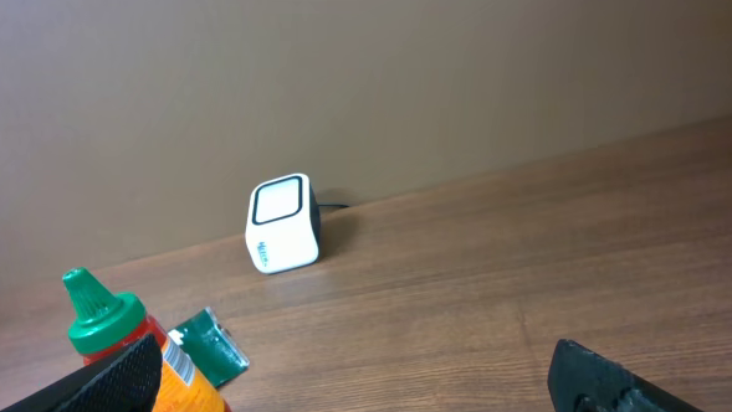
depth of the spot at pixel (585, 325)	31.2 centimetres
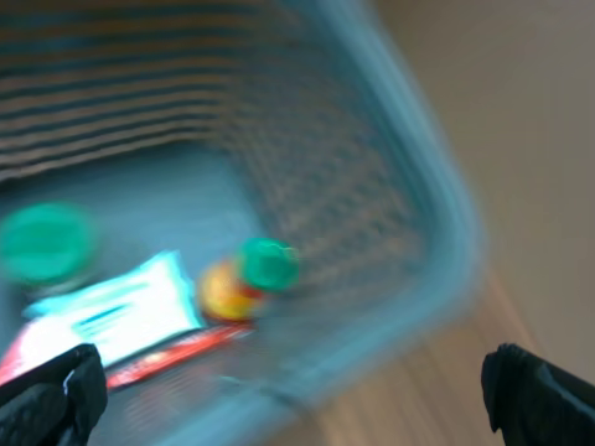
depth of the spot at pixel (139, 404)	37.3 centimetres
